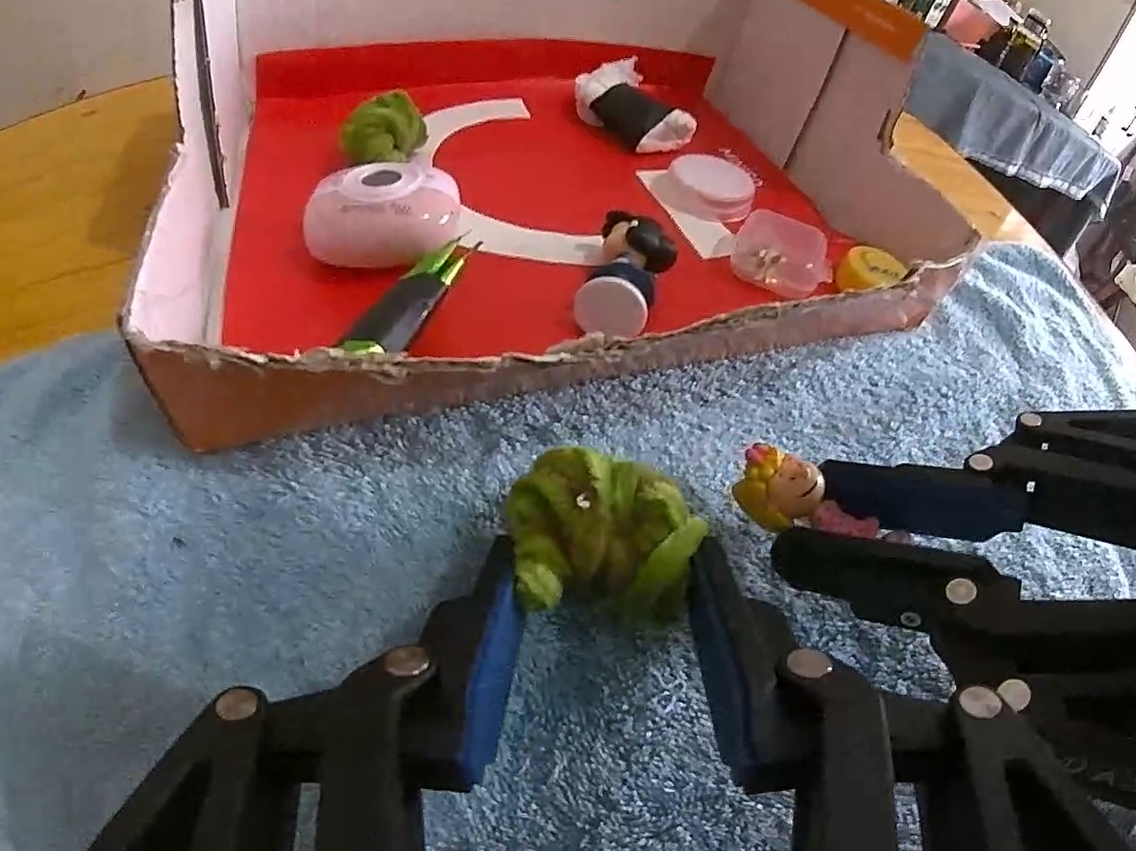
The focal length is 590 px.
> After mirroring the image left-to-right, which would appear higher, the green fuzzy scrunchie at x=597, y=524 or the dark-haired figurine? Answer in JSON.
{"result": "the dark-haired figurine"}
> With x increasing rightward, is the step dx from the cardboard box at x=814, y=69 to the image centre positive? Answer in JSON.
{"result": "no"}
